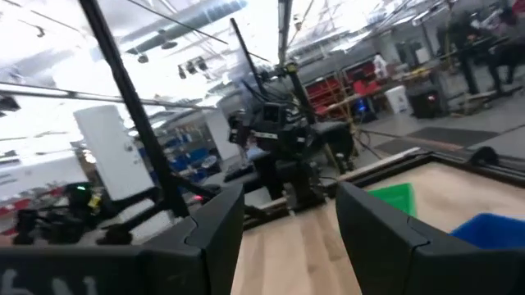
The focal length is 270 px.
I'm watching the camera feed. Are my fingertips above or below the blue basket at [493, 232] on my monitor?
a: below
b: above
b
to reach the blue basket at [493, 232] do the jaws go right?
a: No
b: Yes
b
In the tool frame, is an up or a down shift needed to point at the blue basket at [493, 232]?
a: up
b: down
b
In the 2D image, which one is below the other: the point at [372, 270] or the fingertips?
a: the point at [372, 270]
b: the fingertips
a
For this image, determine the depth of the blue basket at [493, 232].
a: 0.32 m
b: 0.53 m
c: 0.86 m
a
